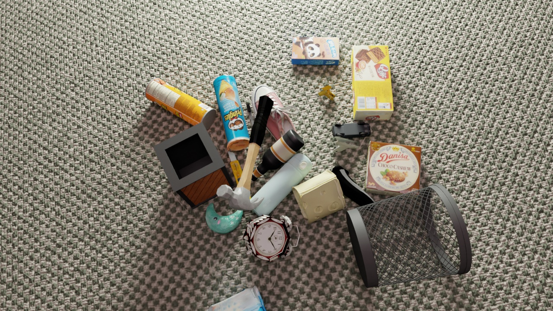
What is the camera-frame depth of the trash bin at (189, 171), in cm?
107.4
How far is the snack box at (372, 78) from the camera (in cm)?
120.1
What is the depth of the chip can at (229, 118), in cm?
118.3
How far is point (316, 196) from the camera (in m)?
1.024
